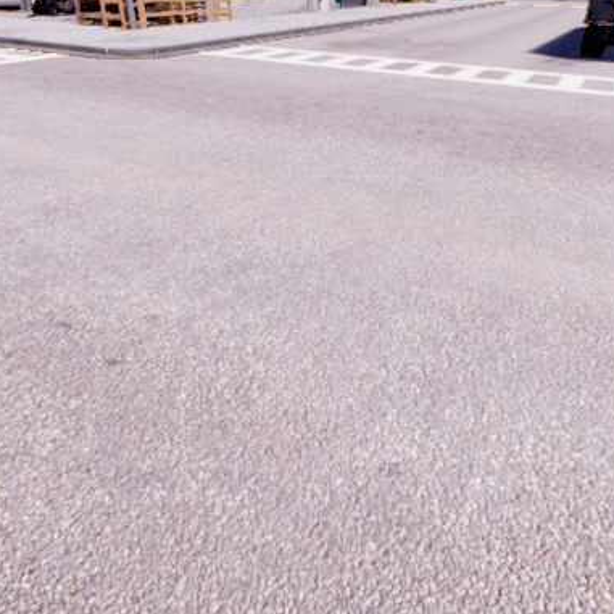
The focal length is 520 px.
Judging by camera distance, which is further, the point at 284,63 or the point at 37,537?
the point at 284,63

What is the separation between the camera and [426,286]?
458 cm

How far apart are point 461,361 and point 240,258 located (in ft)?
7.68

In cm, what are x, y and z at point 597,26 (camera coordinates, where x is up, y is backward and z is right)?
(979, -1684, 1012)

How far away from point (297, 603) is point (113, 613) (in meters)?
0.79

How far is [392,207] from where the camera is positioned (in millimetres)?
6080

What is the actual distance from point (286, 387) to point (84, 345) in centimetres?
156

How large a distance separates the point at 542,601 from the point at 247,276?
3263mm

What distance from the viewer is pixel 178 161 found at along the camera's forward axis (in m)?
7.44

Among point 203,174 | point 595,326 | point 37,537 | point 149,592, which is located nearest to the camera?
point 149,592

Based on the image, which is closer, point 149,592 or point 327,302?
point 149,592

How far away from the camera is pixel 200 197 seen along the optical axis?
248 inches

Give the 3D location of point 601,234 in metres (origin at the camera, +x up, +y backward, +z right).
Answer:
(0.81, -5.47, 3.24)

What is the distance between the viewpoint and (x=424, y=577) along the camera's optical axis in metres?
2.46

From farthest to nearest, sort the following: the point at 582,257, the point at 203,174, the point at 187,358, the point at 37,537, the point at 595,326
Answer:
the point at 203,174
the point at 582,257
the point at 595,326
the point at 187,358
the point at 37,537

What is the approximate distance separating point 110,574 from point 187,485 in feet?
1.75

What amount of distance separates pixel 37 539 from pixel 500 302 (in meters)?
3.61

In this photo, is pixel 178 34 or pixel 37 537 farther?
pixel 178 34

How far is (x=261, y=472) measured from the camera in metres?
2.95

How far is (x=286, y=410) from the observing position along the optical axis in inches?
131

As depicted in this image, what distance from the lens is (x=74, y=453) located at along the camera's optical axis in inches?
121

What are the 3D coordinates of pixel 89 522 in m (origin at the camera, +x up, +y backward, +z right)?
(-1.06, -2.71, -1.08)

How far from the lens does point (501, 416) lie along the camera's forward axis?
3.27 metres
